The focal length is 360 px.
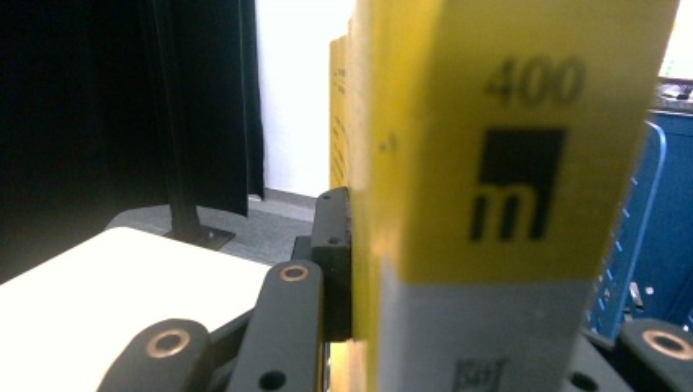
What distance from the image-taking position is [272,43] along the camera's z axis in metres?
1.807

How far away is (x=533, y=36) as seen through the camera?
3.1cm

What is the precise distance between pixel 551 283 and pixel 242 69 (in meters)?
1.406

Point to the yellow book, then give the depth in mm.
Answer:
(505, 164), 34 mm

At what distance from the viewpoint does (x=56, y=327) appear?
395 millimetres

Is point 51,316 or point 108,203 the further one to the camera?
point 108,203

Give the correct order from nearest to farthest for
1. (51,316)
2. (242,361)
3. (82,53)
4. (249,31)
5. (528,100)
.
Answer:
(528,100) < (242,361) < (51,316) < (82,53) < (249,31)

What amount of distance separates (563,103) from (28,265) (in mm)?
1597

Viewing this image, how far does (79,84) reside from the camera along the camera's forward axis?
1.213m

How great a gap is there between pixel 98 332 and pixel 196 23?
3.966 ft

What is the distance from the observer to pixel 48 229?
3.993 ft

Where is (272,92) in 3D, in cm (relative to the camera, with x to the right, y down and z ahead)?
(-39.7, -55.7, 191.4)

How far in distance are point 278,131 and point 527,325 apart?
2027mm

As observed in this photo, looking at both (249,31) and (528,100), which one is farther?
(249,31)

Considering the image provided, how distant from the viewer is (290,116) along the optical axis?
193.1 cm

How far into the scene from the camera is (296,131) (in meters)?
1.952

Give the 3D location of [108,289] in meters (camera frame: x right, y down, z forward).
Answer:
(-0.305, 0.122, 0.454)

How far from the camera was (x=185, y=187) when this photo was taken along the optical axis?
1.559 meters
